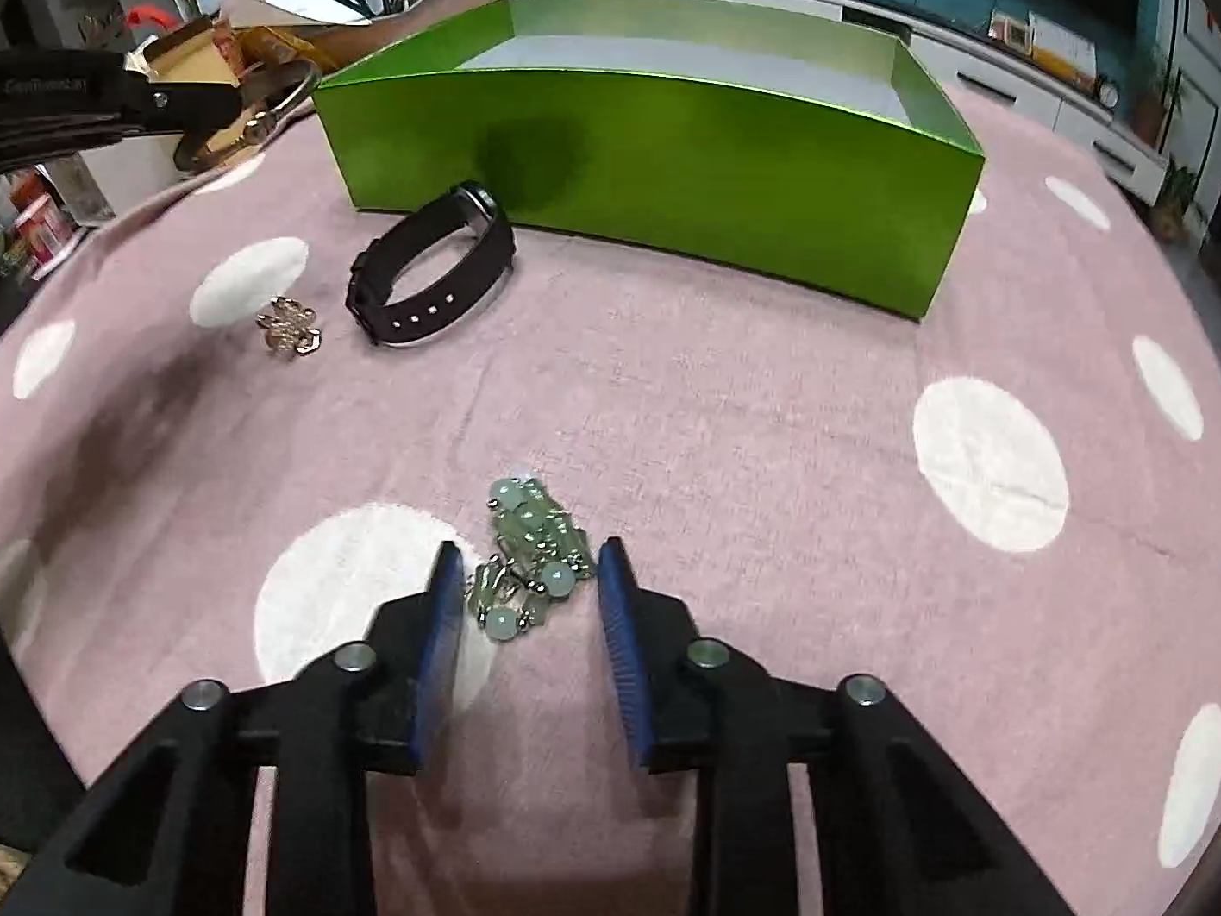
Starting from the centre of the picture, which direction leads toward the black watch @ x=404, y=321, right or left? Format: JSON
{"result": "left"}
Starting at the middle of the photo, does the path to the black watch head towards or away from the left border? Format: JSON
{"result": "towards"}
